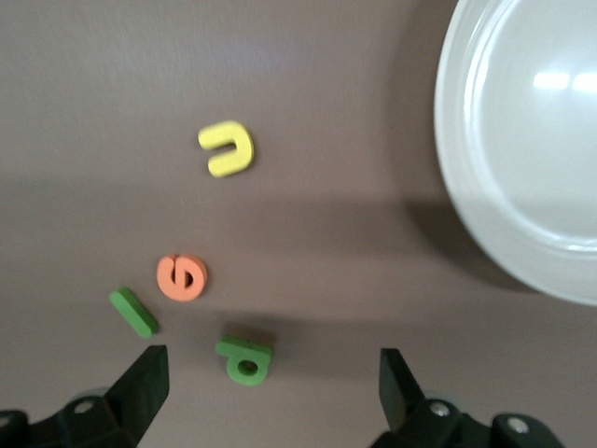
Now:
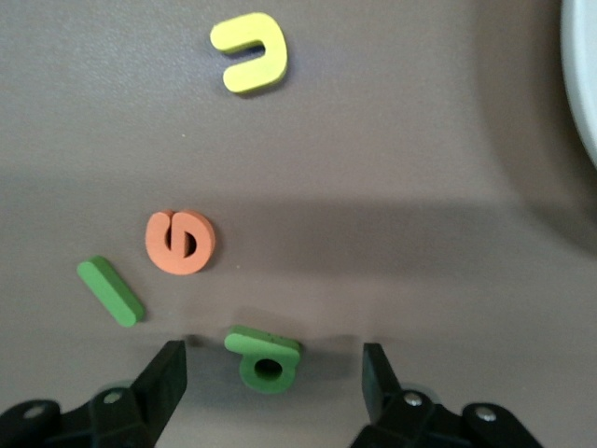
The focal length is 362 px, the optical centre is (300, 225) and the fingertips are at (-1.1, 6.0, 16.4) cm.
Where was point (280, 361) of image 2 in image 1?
[256, 362]
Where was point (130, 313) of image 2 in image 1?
[147, 328]
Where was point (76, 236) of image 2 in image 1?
[108, 273]
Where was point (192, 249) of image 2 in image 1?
[190, 283]
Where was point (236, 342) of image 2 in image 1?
[223, 348]
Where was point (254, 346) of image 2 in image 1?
[236, 351]
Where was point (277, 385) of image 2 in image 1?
[254, 378]
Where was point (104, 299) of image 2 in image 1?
[128, 318]
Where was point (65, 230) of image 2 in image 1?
[100, 268]
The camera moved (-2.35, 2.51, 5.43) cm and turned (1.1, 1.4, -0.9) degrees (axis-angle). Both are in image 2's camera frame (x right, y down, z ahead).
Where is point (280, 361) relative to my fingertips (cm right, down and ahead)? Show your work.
Match in image 1: (256, 362)
Lens distortion: small
Without the rotation = (256, 362) rotated by (-1.1, -1.4, 0.9) degrees = (244, 370)
Shift in x = 244 - 280 = -36 px
Pixels from centre = 244 - 300 = -56 px
Depth = (focal length · move right - pixels from centre · move ahead) / shift = (362 · (-2.35) - (-56) · 5.43) / (-36) = (-850.7 - (-304.08)) / (-36) = -546.62 / (-36) = 15.2 cm
Right of the camera = (x - centre x) · depth / focal length = (280 - 300) · 15.2 / 362 = -0.8 cm
Down from the camera = (y - centre y) · depth / focal length = (361 - 225) · 15.2 / 362 = 5.7 cm
From the fingertips = (right, down, depth) - fingertips = (-0.8, 5.7, 15.2) - (-1.1, 6.0, 16.4) = (0.3, -0.3, -1.2) cm
Between the fingers? yes
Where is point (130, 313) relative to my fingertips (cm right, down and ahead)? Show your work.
Match in image 1: (147, 328)
Lens distortion: small
Without the rotation = (147, 328) rotated by (-1.1, -1.4, 0.9) degrees = (134, 334)
Shift in y = 334 - 313 = 21 px
Pixels from centre = 334 - 225 = 109 px
Depth = (focal length · move down - pixels from centre · move ahead) / shift = (362 · 2.51 - 109 · 5.43) / 21 = (908.62 - 591.87) / 21 = 316.75 / 21 = 15.1 cm
Right of the camera = (x - centre x) · depth / focal length = (130 - 300) · 15.1 / 362 = -7.1 cm
Down from the camera = (y - centre y) · depth / focal length = (313 - 225) · 15.1 / 362 = 3.7 cm
From the fingertips = (right, down, depth) - fingertips = (-7.1, 3.7, 15.1) - (-1.1, 6.0, 16.4) = (-6.0, -2.3, -1.3) cm
Between the fingers? no
